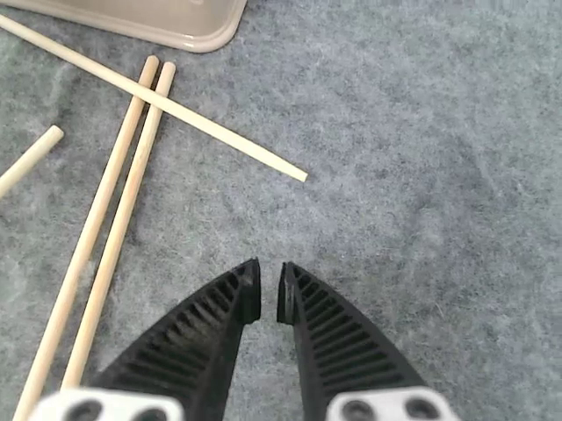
Let me know the depth of the spot at pixel x=25, y=359. 5.7 in
Which is the more distant of the spot at pixel x=66, y=200 and the spot at pixel x=463, y=60? The spot at pixel x=463, y=60
Under 5 in from the camera, the spot at pixel x=215, y=230? No
Is the spot at pixel x=61, y=46 in excess of 3 in from the lens? Yes
